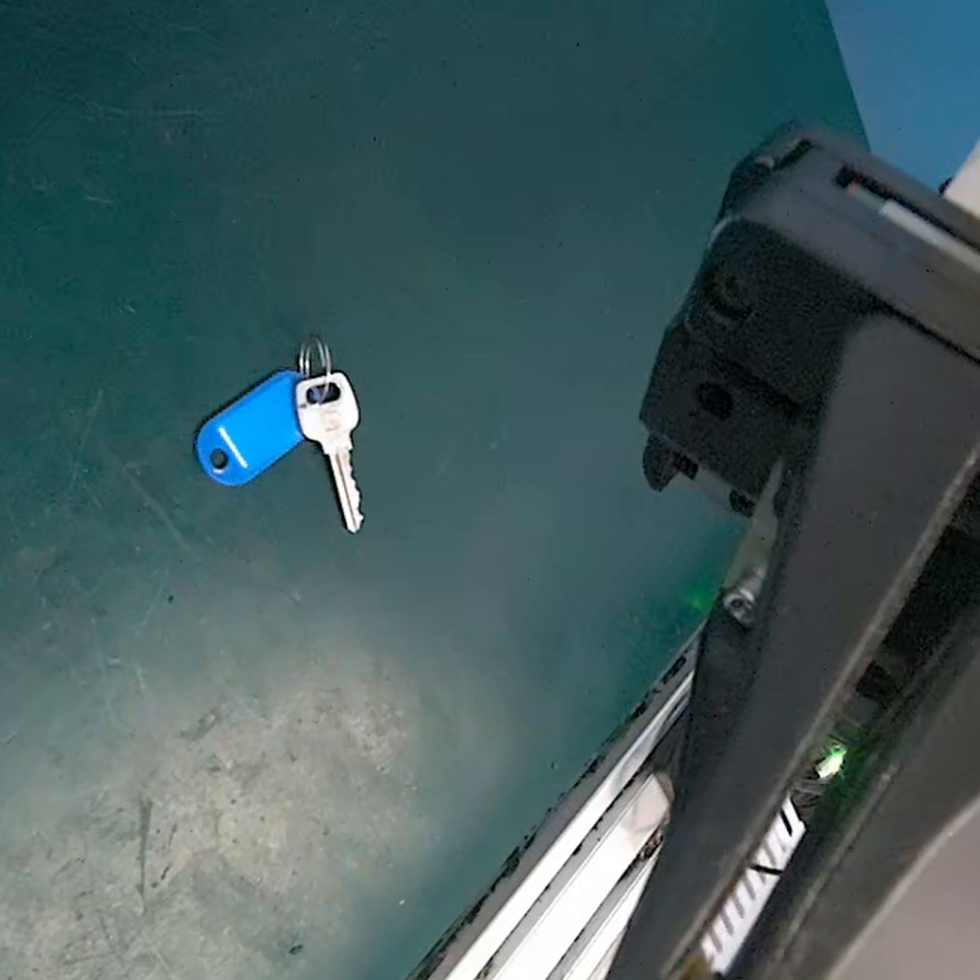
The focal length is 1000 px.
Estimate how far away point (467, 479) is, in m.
0.404
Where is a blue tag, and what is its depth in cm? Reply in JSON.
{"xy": [256, 428], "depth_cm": 34.0}
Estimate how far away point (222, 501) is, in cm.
33.4
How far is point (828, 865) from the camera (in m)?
0.110
